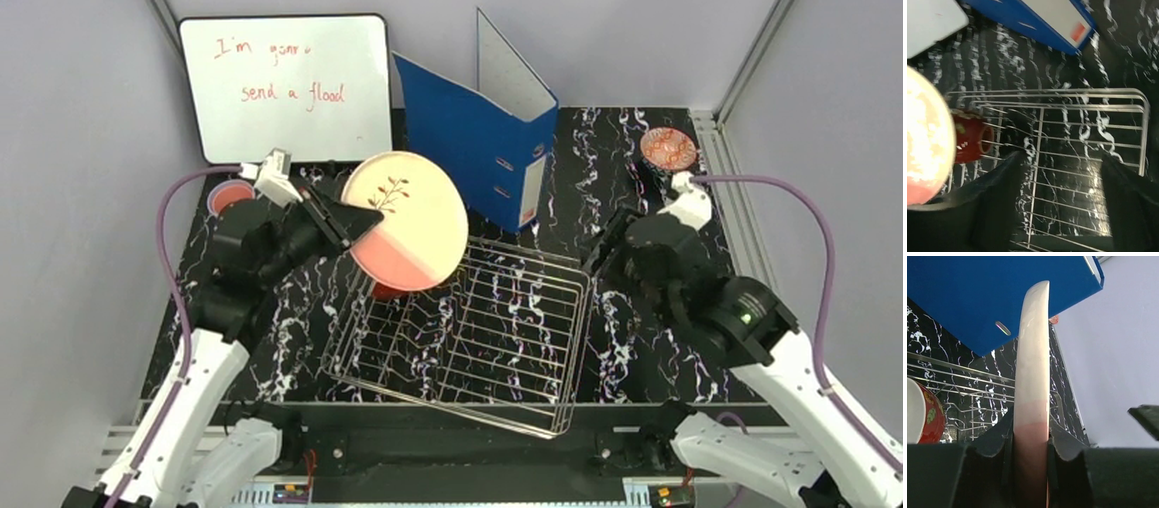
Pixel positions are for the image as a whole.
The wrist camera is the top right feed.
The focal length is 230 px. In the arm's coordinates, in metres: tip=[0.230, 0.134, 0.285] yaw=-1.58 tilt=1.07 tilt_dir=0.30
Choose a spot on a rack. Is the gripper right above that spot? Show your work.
Rack: at (1090, 138)
Going straight down, the gripper lands at: (1141, 157)
Error right in the picture ≈ -0.090 m
Error up in the picture ≈ 0.037 m
Picture right, in the arm's axes = (cos(yaw), sin(yaw)) = (cos(-1.58), sin(-1.58)) = (-0.009, -1.000)
Picture up, in the arm's axes = (-sin(yaw), cos(yaw)) = (1.000, -0.009)
Move = error right × picture right + error up × picture up = -0.090 × (-0.009, -1.000) + 0.037 × (1.000, -0.009) = (0.038, 0.090) m
Goal = tip + move = (0.230, 0.134) + (0.038, 0.090) = (0.268, 0.224) m
Length of the move = √(0.038² + 0.090²) = 0.098 m
Lined up (within 0.02 m)? 0.098 ≥ 0.02, so no
